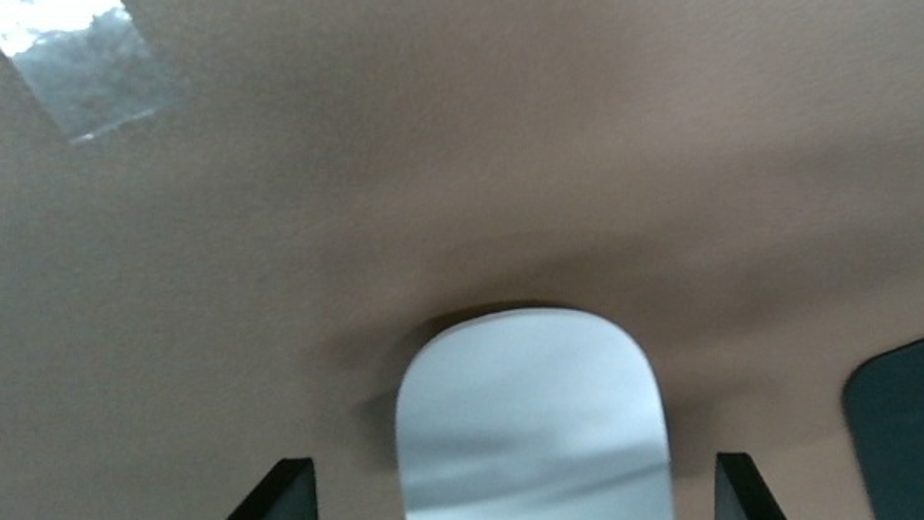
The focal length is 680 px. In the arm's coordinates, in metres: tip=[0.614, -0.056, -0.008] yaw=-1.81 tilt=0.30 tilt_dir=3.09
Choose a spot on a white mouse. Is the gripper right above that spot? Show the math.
White mouse: pixel (534, 440)
Going straight down, the gripper lands at: (519, 469)
Error right in the picture ≈ 0.004 m
Error up in the picture ≈ 0.018 m
Picture right, in the arm's axes = (cos(yaw), sin(yaw)) = (cos(-1.81), sin(-1.81)) = (-0.237, -0.972)
Picture up, in the arm's axes = (-sin(yaw), cos(yaw)) = (0.972, -0.237)
Move = error right · picture right + error up · picture up = 0.004 · (-0.237, -0.972) + 0.018 · (0.972, -0.237) = (0.017, -0.008) m
Target = tip + move = (0.614, -0.056) + (0.017, -0.008) = (0.631, -0.064) m
Length of the move = √(0.017² + (-0.008)²) = 0.019 m
Lined up (within 0.02 m)? 0.019 < 0.02, so yes
